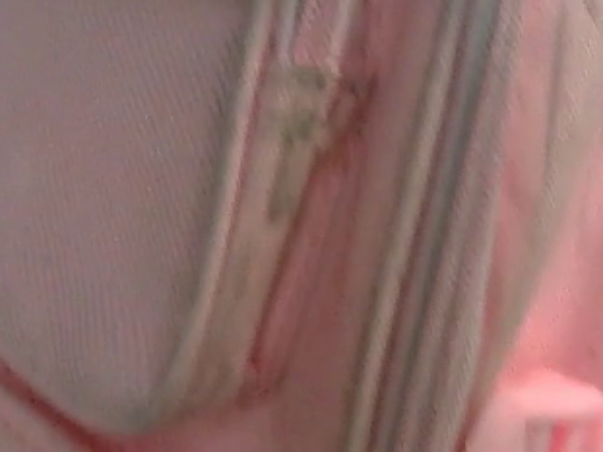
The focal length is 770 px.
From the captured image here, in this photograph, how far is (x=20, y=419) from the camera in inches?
6.81

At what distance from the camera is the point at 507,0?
0.353ft

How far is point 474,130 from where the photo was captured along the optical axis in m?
0.11

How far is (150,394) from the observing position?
0.451ft

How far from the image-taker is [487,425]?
0.12 meters
